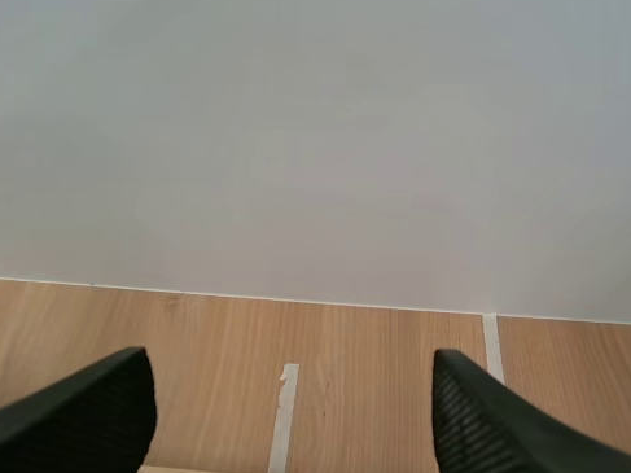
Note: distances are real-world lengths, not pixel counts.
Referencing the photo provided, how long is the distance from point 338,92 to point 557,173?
0.138 meters

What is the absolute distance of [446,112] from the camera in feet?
0.856

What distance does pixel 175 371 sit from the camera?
40.4cm

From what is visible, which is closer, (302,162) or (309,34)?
(309,34)

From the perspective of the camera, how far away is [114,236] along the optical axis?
1.292ft

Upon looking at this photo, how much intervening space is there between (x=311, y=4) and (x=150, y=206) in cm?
19.4

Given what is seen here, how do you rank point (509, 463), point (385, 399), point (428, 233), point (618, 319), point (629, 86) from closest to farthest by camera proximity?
1. point (509, 463)
2. point (629, 86)
3. point (428, 233)
4. point (385, 399)
5. point (618, 319)

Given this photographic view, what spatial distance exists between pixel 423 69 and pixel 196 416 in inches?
11.53

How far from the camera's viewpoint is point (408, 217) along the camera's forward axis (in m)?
0.335

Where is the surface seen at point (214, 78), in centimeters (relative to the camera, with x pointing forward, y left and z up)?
(26.2, 5.2, 8.2)

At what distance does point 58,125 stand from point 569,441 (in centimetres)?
31.5

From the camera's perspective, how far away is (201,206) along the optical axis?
13.84 inches

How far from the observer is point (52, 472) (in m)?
0.079

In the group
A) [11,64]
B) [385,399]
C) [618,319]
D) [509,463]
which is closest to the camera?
[509,463]

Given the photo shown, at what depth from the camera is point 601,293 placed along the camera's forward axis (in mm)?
383

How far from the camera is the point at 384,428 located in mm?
368

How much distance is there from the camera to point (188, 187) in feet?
1.103

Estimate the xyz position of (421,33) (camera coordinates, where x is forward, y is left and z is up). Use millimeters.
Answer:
(227, -49, 93)

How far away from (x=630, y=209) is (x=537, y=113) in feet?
0.356

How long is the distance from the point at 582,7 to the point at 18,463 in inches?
9.60

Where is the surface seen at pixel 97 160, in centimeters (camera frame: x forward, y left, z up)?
(32.5, 13.7, 4.8)

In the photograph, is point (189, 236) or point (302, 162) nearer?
point (302, 162)

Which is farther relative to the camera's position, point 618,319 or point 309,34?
point 618,319
